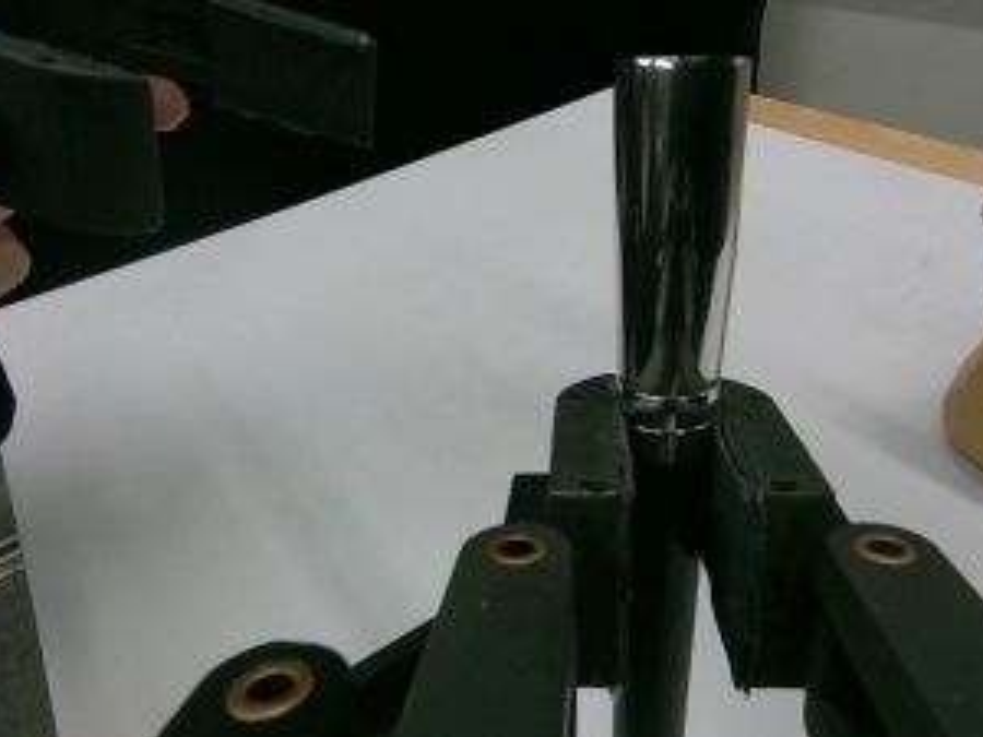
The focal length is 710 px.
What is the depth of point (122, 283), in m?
0.435
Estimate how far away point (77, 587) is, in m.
0.257
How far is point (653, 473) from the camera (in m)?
0.086
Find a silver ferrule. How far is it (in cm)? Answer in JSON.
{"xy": [679, 93], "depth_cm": 6.8}
